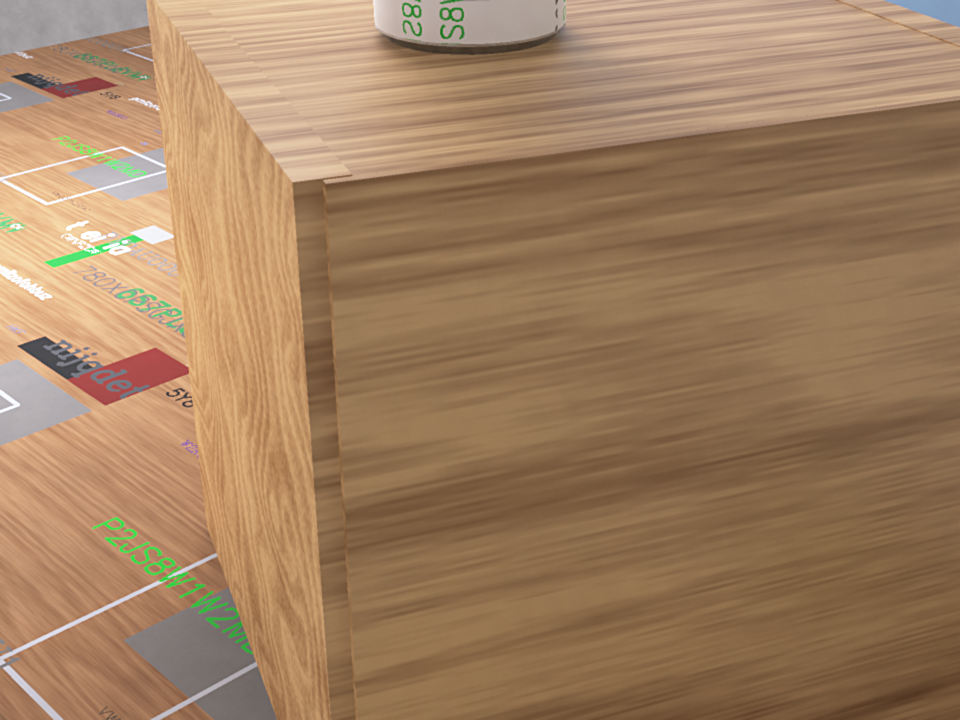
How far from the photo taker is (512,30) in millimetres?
512

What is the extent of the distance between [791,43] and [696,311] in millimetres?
131

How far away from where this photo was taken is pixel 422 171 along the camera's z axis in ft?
1.327

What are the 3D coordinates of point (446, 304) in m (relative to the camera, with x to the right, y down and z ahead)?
(-0.010, -0.017, 0.427)

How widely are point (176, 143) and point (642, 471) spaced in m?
0.262

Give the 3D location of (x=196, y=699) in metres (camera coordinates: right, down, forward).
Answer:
(-0.127, 0.152, 0.629)

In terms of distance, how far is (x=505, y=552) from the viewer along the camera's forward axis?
47.7 centimetres

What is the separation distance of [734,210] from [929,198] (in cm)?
7.6

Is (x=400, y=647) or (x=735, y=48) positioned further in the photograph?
(x=735, y=48)

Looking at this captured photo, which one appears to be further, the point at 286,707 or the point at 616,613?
the point at 286,707

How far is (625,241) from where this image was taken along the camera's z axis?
17.32 inches

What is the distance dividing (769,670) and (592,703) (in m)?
0.077

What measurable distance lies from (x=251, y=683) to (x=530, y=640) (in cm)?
19.2

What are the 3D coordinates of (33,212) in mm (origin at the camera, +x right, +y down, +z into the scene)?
(-371, -123, 1165)

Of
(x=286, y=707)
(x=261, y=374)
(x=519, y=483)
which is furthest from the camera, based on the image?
(x=286, y=707)

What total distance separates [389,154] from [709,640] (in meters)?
0.232

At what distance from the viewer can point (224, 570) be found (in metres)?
0.709

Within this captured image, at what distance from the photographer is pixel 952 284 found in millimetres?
497

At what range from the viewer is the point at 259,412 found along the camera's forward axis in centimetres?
51.9

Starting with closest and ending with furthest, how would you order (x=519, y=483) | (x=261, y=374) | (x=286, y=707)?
1. (x=519, y=483)
2. (x=261, y=374)
3. (x=286, y=707)

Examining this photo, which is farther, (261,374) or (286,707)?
(286,707)

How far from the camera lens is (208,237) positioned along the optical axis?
0.566m

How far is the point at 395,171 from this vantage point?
40.4 centimetres
